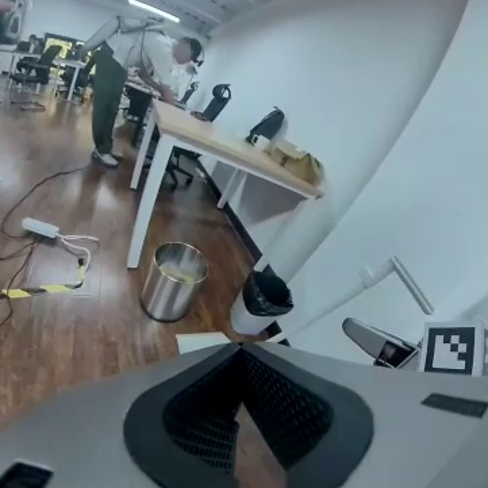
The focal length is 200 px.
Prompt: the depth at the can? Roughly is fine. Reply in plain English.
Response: The depth is 0.74m.

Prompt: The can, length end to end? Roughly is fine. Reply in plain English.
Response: 0.39m end to end.

